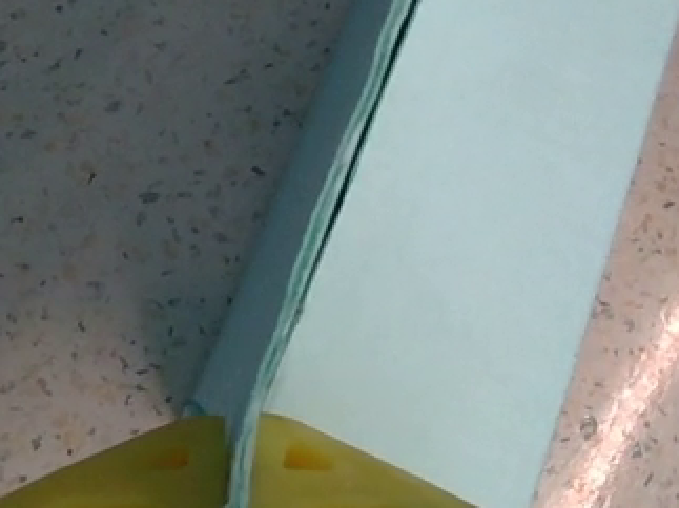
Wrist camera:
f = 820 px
Input: The paper box at pixel x=541, y=80 is how far from the camera? Reply in plain English.
Output: I'd say 11.7 cm.
Input: distance camera the surface at x=677, y=217
Reply in plain English.
Output: About 23.6 cm.
Input: What's the length of the vector from the paper box at pixel x=541, y=80 to the surface at x=677, y=217? Reply in plain English.
Output: 13.5 cm
Input: For this image, determine the depth of the surface at x=589, y=173. Reply in plain English.
Output: Roughly 11.8 cm from the viewpoint.
